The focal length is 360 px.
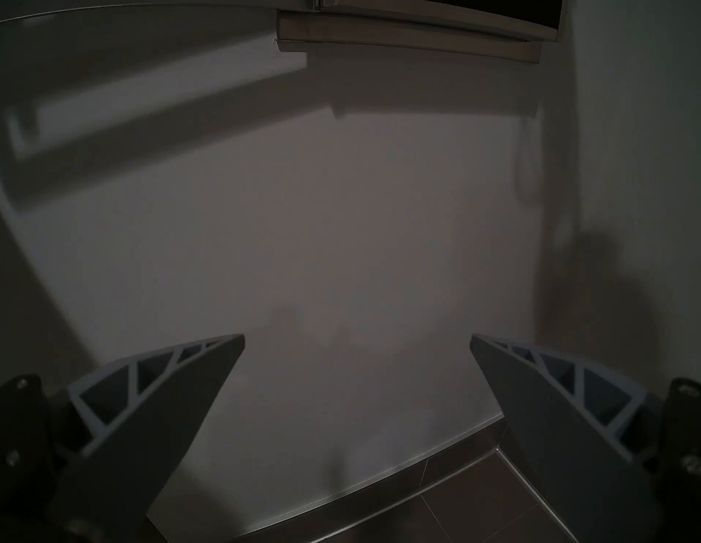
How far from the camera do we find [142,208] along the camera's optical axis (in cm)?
31.4

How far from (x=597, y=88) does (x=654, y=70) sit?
11.0 centimetres

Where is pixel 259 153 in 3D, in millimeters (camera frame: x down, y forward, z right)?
(-113, 335, -89)

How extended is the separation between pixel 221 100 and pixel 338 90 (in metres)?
0.11

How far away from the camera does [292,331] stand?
0.47 meters

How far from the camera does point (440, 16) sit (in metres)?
0.29

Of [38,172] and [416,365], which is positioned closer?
[38,172]

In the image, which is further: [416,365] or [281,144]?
[416,365]

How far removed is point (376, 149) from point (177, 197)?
213 millimetres

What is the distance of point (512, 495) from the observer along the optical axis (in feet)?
3.00

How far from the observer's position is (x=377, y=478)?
791 millimetres

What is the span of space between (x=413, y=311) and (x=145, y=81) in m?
0.45

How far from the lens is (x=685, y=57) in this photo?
405 mm

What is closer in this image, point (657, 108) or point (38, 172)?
point (38, 172)

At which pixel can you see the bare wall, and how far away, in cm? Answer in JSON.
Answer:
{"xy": [356, 338], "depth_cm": 52.6}

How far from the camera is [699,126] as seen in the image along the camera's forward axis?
0.42 m

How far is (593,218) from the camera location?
628mm

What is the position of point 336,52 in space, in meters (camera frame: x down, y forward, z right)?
(-0.208, 0.315, -0.014)
